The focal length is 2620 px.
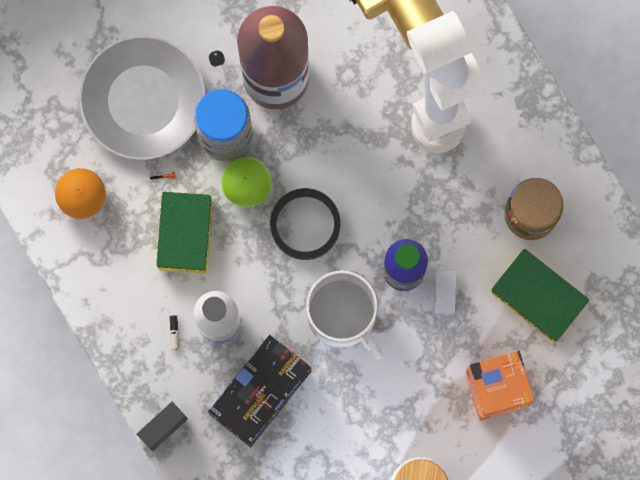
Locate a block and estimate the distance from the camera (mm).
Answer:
[445, 292], 3413 mm

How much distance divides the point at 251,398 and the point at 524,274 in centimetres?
39.4

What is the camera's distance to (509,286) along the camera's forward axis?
3410mm

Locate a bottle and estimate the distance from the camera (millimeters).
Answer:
(217,317), 3250 millimeters

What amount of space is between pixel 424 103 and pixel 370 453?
461 mm

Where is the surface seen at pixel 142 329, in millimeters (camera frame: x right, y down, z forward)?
(-233, 117, 3428)

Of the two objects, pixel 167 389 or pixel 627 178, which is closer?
pixel 167 389

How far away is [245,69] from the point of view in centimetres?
328.7

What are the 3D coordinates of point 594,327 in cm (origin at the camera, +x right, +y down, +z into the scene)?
(36.0, 11.5, 342.8)

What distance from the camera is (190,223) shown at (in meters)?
3.408

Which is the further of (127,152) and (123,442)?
(123,442)

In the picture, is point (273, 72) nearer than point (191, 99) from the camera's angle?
Yes

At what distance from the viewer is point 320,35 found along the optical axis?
11.417ft

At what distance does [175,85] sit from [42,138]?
0.189 m

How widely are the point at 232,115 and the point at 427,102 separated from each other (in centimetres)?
24.8

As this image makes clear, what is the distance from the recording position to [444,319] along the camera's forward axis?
3429mm

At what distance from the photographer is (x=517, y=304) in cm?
340.7

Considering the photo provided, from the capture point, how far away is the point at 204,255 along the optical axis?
340.2cm

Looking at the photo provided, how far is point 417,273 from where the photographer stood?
3322mm
